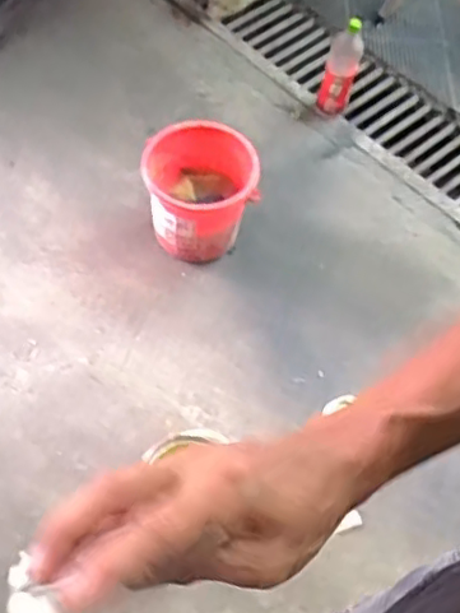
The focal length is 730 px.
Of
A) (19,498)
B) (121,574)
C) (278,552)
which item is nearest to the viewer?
(121,574)

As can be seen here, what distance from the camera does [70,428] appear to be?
1423 millimetres

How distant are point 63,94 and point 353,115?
0.786 metres

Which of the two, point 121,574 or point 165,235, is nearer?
point 121,574

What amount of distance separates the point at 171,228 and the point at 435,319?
65.9cm

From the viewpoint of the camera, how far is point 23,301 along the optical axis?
1.575m

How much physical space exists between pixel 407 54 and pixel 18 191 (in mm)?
1220

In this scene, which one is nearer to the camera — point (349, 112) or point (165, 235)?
point (165, 235)

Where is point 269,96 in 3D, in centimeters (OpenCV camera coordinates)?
(10.2, -56.5, 204.6)

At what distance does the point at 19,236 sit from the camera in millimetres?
1680

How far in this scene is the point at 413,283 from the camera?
5.856 feet

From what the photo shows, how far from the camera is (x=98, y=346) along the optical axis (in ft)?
5.123

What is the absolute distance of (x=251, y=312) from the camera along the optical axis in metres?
1.647

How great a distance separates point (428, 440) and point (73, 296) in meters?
1.280

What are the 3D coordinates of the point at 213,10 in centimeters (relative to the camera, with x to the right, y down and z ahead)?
(-5.3, -82.8, 213.4)

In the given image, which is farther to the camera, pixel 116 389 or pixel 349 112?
pixel 349 112

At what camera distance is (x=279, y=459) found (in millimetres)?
364

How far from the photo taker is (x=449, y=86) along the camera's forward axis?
7.245 feet

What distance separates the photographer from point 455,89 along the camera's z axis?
7.229 feet

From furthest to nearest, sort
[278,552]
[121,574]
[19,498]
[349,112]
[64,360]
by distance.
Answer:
[349,112] → [64,360] → [19,498] → [278,552] → [121,574]

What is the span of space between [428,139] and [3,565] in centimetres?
156.8

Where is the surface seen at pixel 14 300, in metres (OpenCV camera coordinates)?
(-0.476, -0.014, 1.575)

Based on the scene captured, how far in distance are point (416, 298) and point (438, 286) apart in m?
0.073
